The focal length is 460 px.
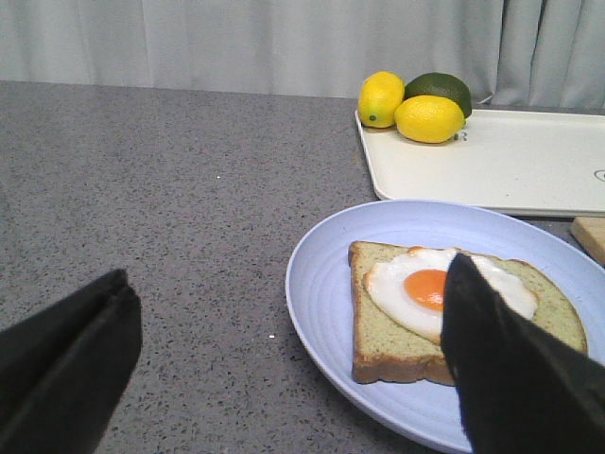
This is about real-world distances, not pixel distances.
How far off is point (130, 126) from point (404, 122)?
33.9 cm

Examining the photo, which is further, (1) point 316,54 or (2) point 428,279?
(1) point 316,54

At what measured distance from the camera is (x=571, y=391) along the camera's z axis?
6.7 cm

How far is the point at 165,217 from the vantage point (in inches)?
16.33

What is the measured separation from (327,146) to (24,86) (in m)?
0.474

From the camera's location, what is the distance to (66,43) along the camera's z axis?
0.678 meters

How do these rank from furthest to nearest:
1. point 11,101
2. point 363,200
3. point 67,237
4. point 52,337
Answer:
1. point 11,101
2. point 363,200
3. point 67,237
4. point 52,337

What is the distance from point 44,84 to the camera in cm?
70.6

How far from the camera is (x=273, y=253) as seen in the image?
0.378 meters

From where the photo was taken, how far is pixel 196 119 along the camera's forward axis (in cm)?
61.7

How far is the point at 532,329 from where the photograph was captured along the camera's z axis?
7.9 cm

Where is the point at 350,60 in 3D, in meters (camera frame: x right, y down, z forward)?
(0.071, -0.219, 0.698)

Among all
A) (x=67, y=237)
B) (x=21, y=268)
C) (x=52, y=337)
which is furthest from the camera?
(x=67, y=237)

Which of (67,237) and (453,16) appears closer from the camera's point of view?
(67,237)

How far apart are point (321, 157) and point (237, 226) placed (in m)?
0.169

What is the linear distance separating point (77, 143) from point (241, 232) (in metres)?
0.263

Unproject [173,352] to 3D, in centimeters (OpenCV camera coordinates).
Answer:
(-8.0, 9.0, 28.7)

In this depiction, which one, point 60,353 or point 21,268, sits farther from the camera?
point 21,268

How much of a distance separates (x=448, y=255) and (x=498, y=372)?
255 millimetres

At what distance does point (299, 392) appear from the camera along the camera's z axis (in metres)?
0.268

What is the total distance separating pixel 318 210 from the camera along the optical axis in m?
0.436

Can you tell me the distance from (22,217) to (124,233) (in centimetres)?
9.5

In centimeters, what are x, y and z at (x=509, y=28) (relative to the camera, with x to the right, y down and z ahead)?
(29.6, -25.5, 67.2)
